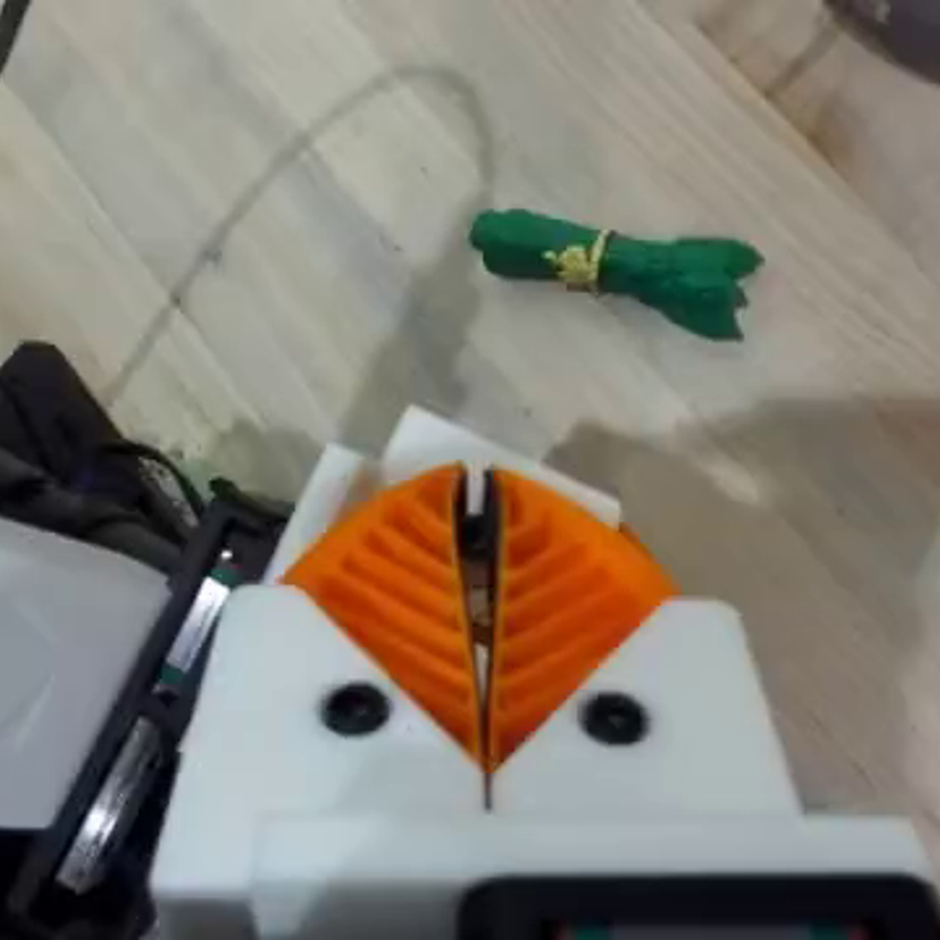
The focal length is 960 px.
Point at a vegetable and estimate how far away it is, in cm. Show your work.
Position in the image: (622, 262)
Edges: (475, 218), (746, 296)
Size in pixels = sqrt((746 - 475)^2 + (296 - 218)^2) = 282 px
Actual size ≈ 10.1 cm
Depth = focal length * actual size / size in pixels = 960 * 10.1 / 282 = 34.4 cm
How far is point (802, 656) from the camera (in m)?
0.343
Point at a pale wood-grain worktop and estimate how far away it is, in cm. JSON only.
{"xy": [923, 601], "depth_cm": 33.1}
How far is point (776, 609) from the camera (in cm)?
34.6
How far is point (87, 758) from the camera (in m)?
0.205
